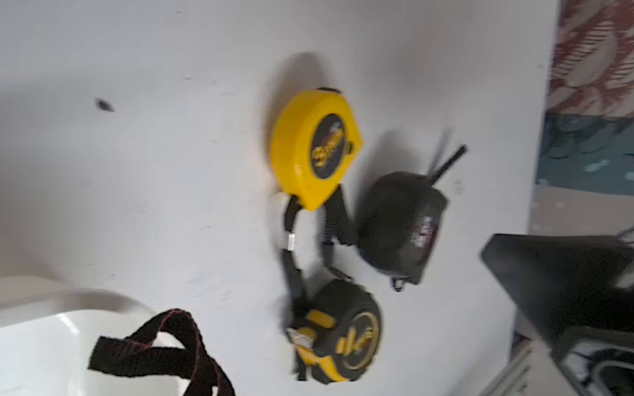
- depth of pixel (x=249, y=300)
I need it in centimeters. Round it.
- The camera is 30 centimeters from pixel (x=249, y=300).
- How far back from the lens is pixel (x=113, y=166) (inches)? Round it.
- Close to 9 inches.
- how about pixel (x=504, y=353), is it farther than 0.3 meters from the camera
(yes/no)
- Yes
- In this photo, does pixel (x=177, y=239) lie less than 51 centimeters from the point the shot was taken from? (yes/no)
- Yes
